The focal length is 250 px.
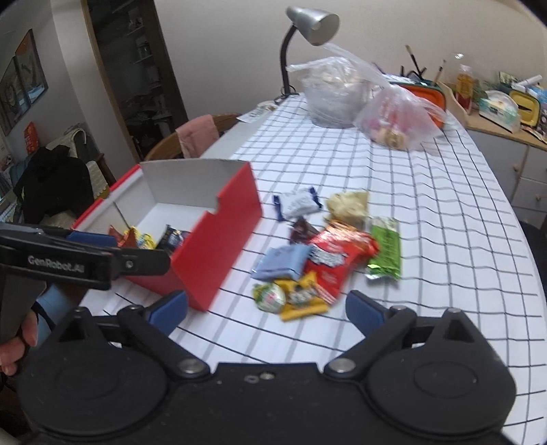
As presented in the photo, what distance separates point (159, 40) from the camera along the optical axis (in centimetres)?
194.5

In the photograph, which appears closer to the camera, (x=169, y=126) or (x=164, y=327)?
(x=164, y=327)

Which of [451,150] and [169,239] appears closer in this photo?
[169,239]

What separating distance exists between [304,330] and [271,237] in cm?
16.9

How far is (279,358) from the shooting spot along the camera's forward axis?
26.5 cm

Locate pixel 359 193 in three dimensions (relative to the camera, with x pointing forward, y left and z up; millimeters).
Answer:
(361, -137, 58)

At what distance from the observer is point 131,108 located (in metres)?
3.042

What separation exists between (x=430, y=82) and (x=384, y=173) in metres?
0.396

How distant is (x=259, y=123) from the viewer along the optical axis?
0.823 meters

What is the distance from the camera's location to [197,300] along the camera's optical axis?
30.4 cm

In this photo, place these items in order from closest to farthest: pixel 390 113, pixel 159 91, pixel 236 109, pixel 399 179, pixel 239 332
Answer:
pixel 239 332 → pixel 399 179 → pixel 390 113 → pixel 236 109 → pixel 159 91

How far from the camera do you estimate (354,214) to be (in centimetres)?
36.3

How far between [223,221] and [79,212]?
1678 millimetres

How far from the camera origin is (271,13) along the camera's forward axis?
771 mm

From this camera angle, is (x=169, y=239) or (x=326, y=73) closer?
(x=169, y=239)

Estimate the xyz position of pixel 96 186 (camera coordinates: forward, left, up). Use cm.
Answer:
(159.7, 130.9, 34.9)

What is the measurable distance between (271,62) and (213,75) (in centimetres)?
30.7

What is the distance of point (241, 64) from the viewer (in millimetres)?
980

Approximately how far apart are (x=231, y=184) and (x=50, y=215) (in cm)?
167.3

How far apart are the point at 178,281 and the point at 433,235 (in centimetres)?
37.3

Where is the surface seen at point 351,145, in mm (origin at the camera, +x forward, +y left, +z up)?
(594, -210, 220)

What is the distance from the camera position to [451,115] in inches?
25.65

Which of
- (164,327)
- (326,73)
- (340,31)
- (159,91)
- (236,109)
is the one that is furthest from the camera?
(159,91)
